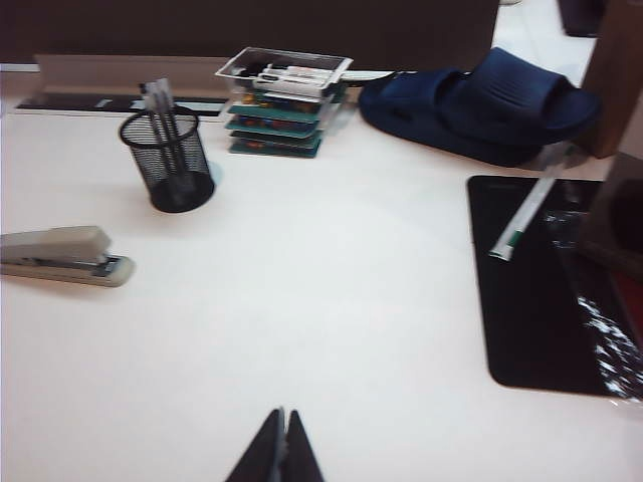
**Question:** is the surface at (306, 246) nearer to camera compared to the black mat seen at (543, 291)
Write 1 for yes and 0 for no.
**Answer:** 0

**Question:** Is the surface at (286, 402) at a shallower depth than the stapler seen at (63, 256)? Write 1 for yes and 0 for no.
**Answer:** 1

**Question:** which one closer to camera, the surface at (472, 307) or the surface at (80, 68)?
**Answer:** surface at (472, 307)

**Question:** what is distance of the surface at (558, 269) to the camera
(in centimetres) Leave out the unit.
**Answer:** 46.2

